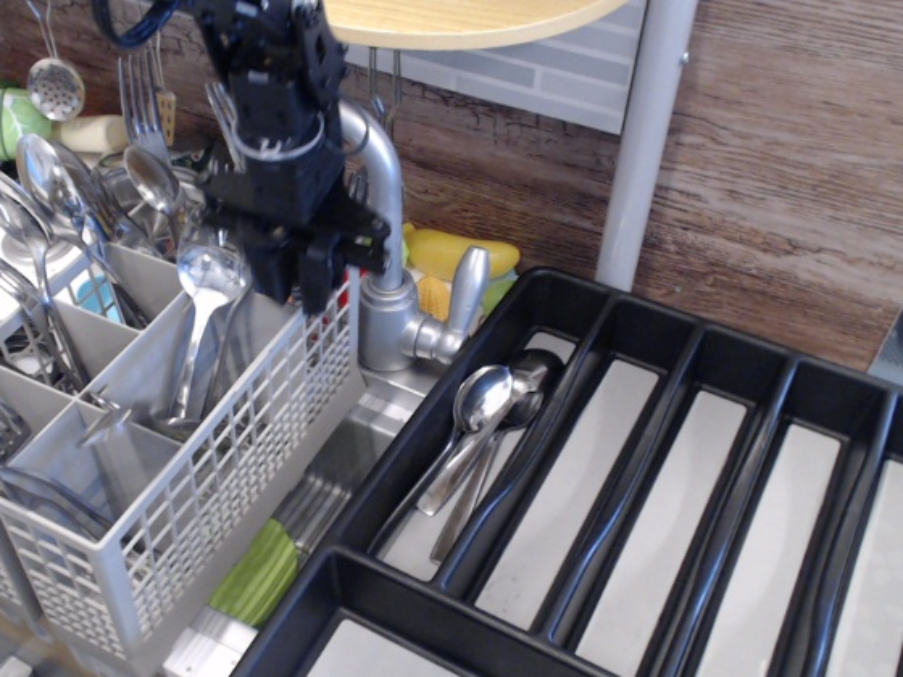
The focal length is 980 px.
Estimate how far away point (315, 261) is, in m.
0.471
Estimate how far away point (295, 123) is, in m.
0.413
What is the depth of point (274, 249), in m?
0.496
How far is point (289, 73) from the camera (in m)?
0.398
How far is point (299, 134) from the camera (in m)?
0.418
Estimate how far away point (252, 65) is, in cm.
40.1
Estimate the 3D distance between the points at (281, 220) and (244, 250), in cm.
3.6
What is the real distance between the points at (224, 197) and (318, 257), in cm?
5.4
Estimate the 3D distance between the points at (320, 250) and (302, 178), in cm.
4.2
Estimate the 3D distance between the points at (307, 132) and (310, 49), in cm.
4.8
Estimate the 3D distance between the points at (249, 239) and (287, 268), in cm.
4.5
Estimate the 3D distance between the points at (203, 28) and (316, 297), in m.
0.149
